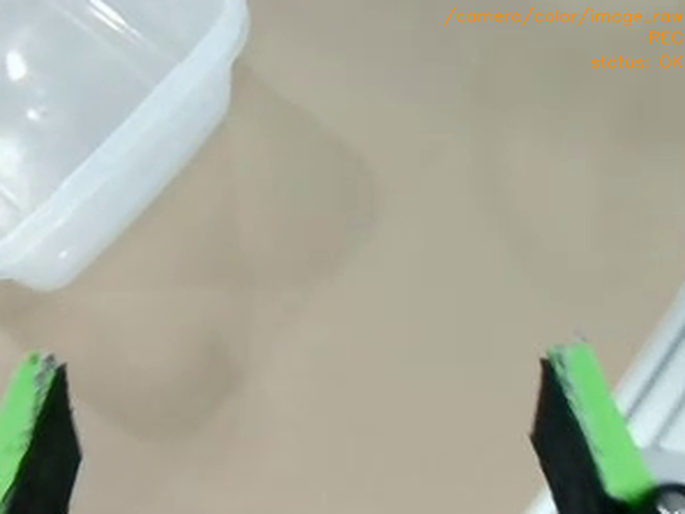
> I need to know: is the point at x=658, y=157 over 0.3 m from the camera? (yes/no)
Yes
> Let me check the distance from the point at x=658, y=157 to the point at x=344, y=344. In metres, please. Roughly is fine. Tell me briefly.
Just about 0.23 m.
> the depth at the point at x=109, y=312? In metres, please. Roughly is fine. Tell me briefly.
0.47 m, roughly.
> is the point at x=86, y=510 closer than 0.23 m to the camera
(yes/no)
No
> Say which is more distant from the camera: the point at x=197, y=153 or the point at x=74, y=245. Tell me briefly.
the point at x=197, y=153
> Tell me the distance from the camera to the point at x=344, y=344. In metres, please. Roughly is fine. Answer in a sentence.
I'd say 0.47 m.
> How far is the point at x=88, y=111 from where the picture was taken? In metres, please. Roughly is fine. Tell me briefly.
Somewhere near 0.50 m.
